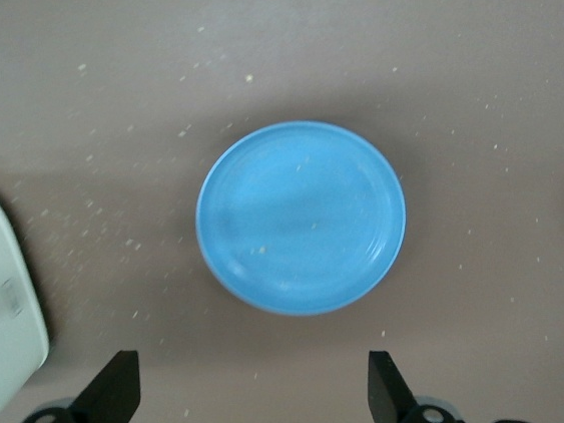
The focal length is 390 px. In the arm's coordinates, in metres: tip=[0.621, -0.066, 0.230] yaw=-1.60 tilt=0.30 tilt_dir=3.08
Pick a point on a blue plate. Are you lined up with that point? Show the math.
Blue plate: at (302, 207)
Where the gripper would land: (271, 187)
Error right in the image ~ 0.030 m
Error up in the image ~ -0.022 m
Image right, in the arm's axes = (cos(yaw), sin(yaw)) = (cos(-1.60), sin(-1.60)) = (-0.029, -1.000)
Image up, in the arm's axes = (-sin(yaw), cos(yaw)) = (1.000, -0.029)
Move = error right * image right + error up * image up = 0.030 * (-0.029, -1.000) + (-0.022) * (1.000, -0.029) = (-0.023, -0.029) m
New position = tip + move = (0.621, -0.066) + (-0.023, -0.029) = (0.598, -0.095) m
Length of the move = sqrt((-0.023)**2 + (-0.029)**2) = 0.037 m
Lined up (within 0.02 m)? 0.037 >= 0.02, so no
